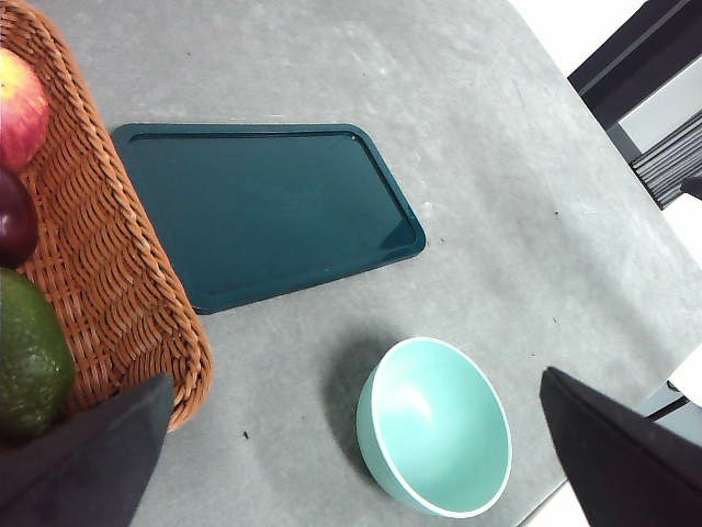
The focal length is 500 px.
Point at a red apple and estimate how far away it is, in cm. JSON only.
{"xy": [23, 98], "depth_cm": 27.2}
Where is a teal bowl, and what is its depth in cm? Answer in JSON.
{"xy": [432, 428], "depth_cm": 38.5}
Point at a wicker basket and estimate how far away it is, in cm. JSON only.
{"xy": [101, 266], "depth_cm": 29.8}
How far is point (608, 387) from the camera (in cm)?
55.5
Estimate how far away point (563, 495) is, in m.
0.442
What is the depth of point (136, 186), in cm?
36.0
